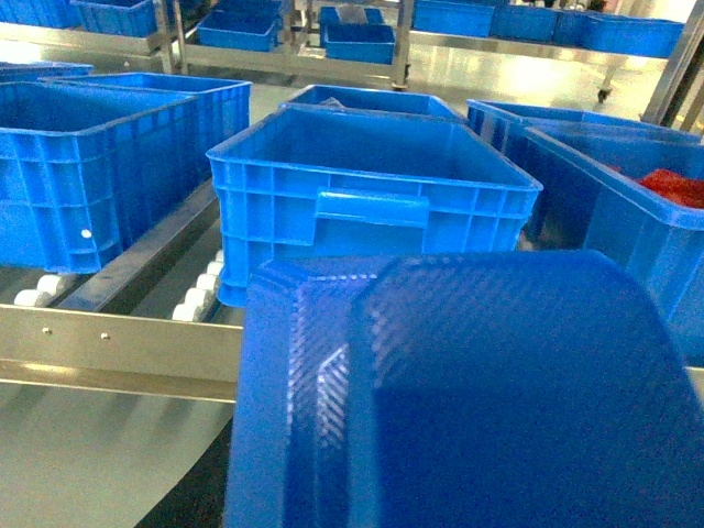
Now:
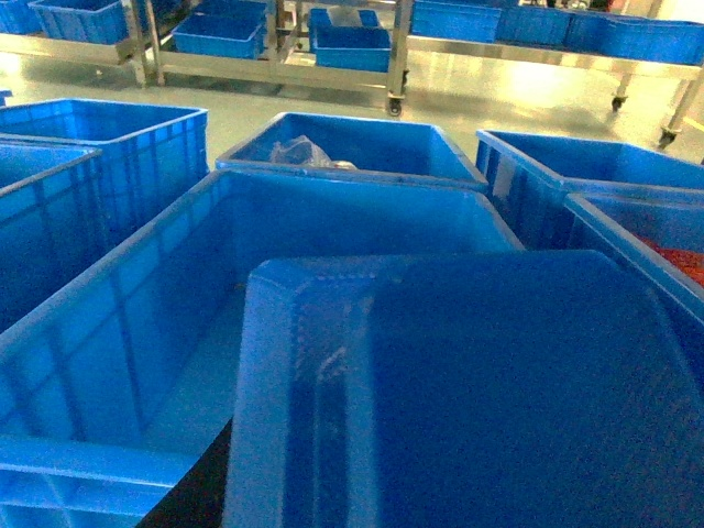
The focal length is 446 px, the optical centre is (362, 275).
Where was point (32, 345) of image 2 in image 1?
[234, 149]
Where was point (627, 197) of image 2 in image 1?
[569, 129]
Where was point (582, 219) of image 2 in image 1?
[533, 139]
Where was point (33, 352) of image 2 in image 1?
[234, 153]
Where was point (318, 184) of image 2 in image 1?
[350, 118]
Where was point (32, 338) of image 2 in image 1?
[234, 146]
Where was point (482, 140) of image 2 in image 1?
[471, 106]
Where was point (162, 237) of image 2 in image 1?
[266, 129]
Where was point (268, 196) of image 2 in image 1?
[317, 126]
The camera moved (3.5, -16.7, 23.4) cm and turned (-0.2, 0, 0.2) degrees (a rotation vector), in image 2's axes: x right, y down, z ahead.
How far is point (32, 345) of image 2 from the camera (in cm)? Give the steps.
In image 1: (234, 149)
Lens distortion: small
Without the rotation = (234, 149) rotated by (0.2, 0, -0.2) degrees = (233, 148)
Disparity in x = 233 - 32 = 201 px
Pixels from centre = 233 - 362 = -129 px
Depth = (focal length * move right - pixels from centre * move ahead) / disparity = (446 * 3.5 - (-129) * 23.4) / 201 = (1561 - (-3018.6)) / 201 = 4579.6 / 201 = 22.8 cm
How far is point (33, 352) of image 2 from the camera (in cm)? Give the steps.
In image 1: (234, 153)
Lens distortion: small
Without the rotation = (234, 153) rotated by (0.2, 0, -0.2) degrees = (233, 152)
Disparity in x = 233 - 33 = 200 px
Pixels from centre = 233 - 362 = -129 px
Depth = (focal length * move right - pixels from centre * move ahead) / disparity = (446 * 3.5 - (-129) * 23.4) / 200 = (1561 - (-3018.6)) / 200 = 4579.6 / 200 = 22.9 cm
